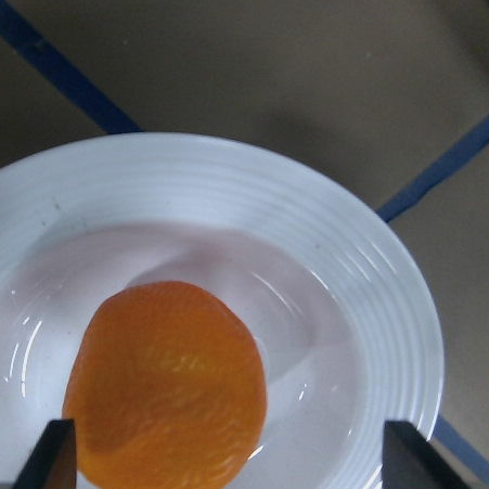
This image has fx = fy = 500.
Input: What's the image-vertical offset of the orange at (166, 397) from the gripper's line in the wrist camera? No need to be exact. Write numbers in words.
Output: up: two centimetres
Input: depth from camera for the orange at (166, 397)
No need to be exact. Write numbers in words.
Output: fifteen centimetres
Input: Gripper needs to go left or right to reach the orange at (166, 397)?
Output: left
